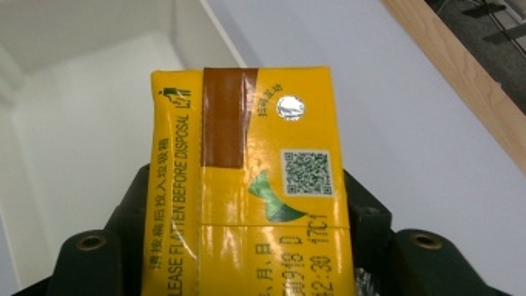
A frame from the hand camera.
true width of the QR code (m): 0.011
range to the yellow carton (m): 0.069
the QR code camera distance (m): 0.077
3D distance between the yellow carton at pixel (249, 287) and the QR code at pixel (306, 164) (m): 0.030
